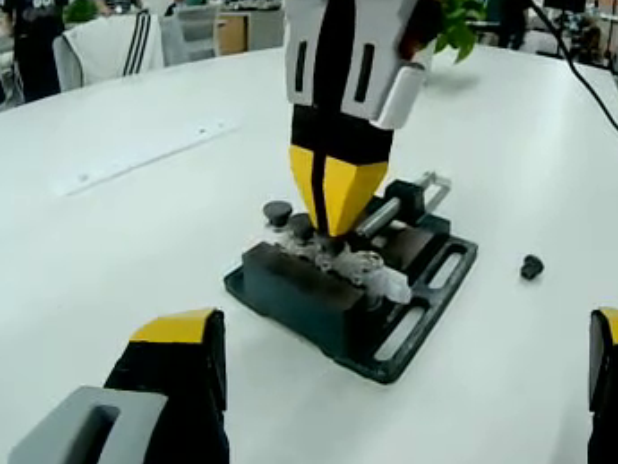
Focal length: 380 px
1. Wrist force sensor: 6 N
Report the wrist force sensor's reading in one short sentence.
The wrist force sensor reads 6 N.
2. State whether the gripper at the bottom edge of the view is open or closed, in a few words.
Open, with its jaws apart.
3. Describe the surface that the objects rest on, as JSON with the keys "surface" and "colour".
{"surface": "table", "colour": "white"}
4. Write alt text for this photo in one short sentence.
A yellow-tipped robot gripper reaches down to a dark vise holding clear pieces with dark stoppers.
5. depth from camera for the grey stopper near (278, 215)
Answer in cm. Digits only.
23.4
